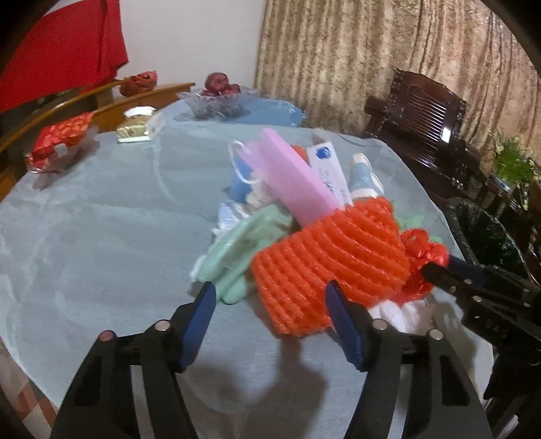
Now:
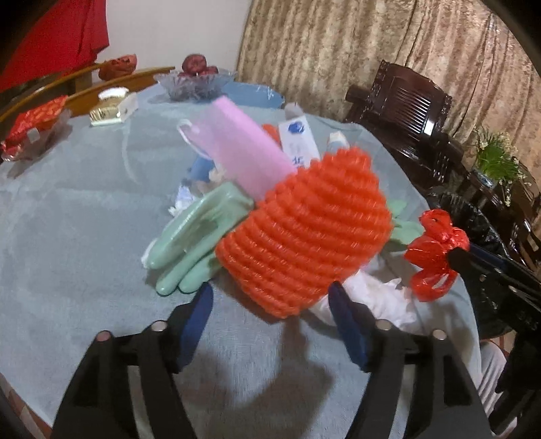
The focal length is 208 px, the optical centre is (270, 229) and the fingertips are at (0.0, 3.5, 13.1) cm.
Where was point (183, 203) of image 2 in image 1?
[226, 224]
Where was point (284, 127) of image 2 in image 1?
[313, 151]
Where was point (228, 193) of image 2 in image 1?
[267, 215]
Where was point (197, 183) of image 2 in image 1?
[236, 205]
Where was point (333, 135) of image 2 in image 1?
[356, 156]
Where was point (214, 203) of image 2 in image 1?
[256, 224]
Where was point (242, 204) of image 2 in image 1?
[279, 226]
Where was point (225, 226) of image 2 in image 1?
[262, 246]
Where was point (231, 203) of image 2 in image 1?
[270, 224]
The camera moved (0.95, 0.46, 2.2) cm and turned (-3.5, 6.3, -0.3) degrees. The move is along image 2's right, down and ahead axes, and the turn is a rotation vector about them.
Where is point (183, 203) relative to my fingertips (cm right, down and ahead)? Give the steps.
Same point in image 1: (226, 224)
Lens distortion: too large to triangulate
Depth by eye: about 14.7 cm
Right of the camera: about -6.6 cm
Down from the camera: about -2.0 cm
Offset = (right, down, depth) - fingertips = (-6.6, -2.0, 14.7) - (0.0, 3.5, 13.1) = (-6.6, -5.5, 1.6) cm
Between the fingers? no
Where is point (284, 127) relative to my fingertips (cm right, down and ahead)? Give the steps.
Same point in image 1: (313, 151)
Lens distortion: too large to triangulate
Depth by eye: about 19.0 cm
Right of the camera: about 1.5 cm
Down from the camera: about -10.3 cm
Offset = (right, down, depth) - fingertips = (1.5, -10.3, 19.0) - (0.0, 3.5, 13.1) = (1.5, -13.8, 5.9) cm
Between the fingers? no
